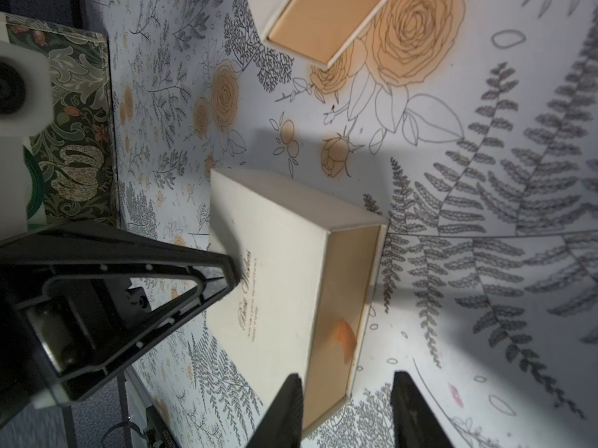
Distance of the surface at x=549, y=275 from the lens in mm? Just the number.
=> 72
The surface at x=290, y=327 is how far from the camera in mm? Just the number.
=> 113
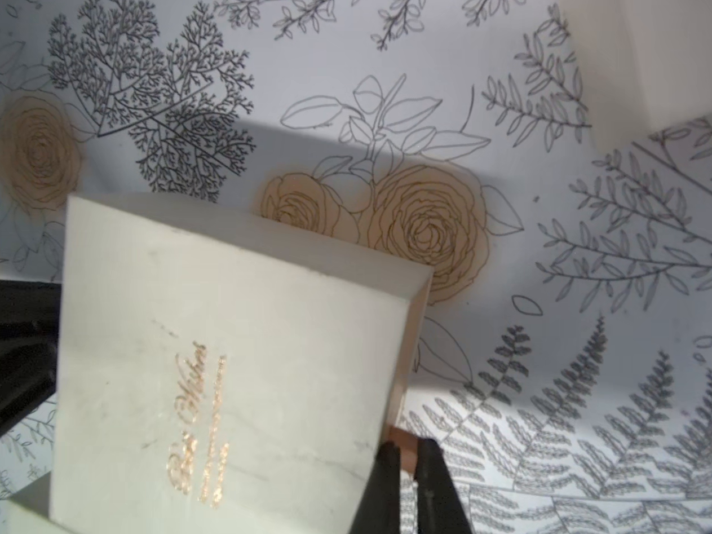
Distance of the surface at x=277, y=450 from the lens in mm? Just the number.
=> 95
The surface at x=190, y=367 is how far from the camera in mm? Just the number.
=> 100
